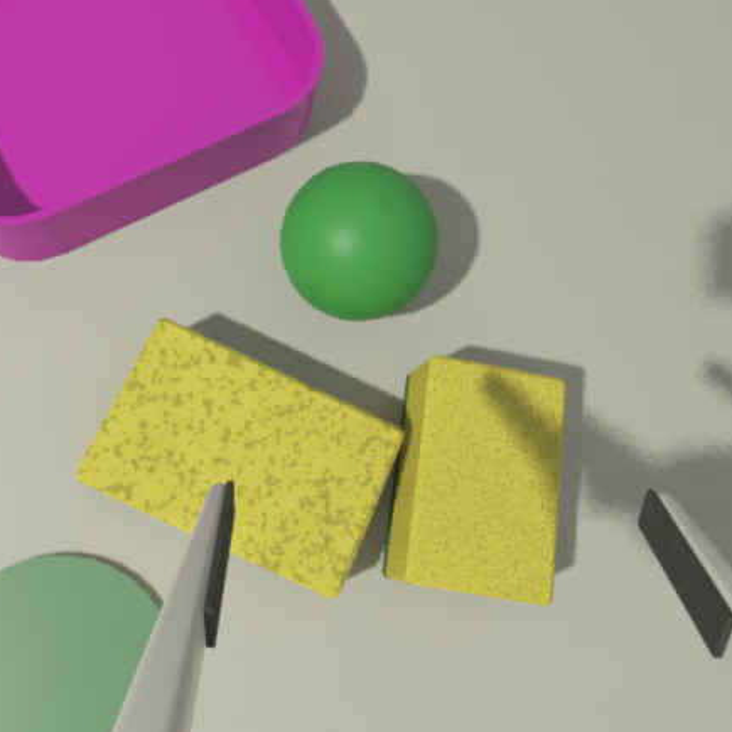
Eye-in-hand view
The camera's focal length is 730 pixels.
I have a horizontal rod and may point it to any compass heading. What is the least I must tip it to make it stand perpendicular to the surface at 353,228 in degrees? 69
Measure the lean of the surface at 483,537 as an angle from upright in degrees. 90
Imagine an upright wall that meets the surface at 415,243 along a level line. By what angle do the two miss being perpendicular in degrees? 37
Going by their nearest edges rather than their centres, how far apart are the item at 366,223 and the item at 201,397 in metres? 0.03
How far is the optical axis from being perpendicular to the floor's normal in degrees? 73
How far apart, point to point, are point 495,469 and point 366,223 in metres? 0.11
